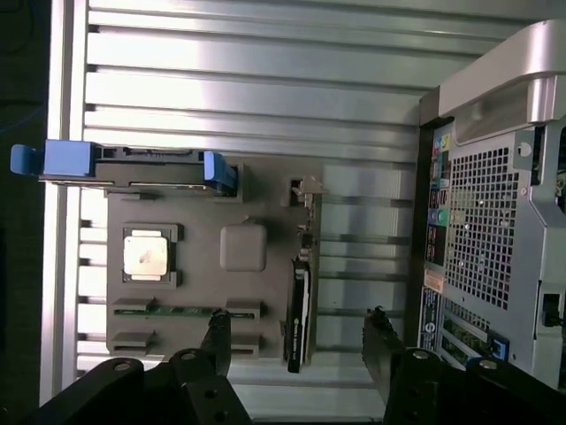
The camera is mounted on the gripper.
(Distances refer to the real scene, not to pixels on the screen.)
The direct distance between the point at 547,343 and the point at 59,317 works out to 0.426 meters.
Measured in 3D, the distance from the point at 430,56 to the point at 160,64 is 0.281 meters.
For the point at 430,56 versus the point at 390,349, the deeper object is the point at 430,56.
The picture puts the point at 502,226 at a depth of 0.239 meters.
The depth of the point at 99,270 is 0.363 meters.
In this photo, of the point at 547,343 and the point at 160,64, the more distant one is the point at 160,64.
